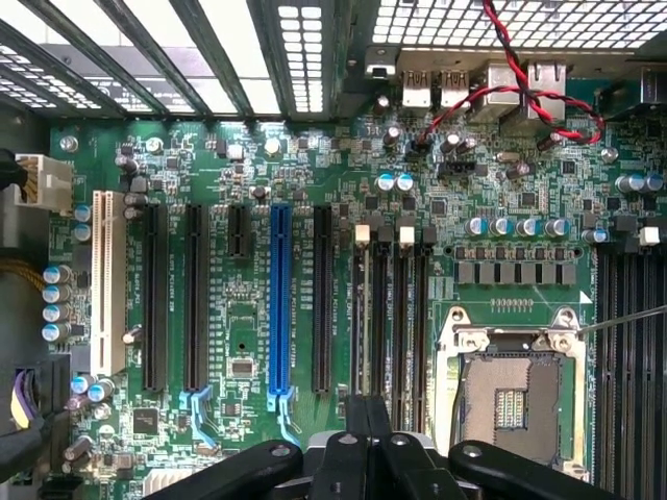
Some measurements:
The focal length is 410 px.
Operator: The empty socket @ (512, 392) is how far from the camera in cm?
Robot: ~20.6 cm
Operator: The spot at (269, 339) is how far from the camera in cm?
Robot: ~19.9 cm
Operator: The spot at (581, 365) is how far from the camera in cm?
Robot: ~20.7 cm
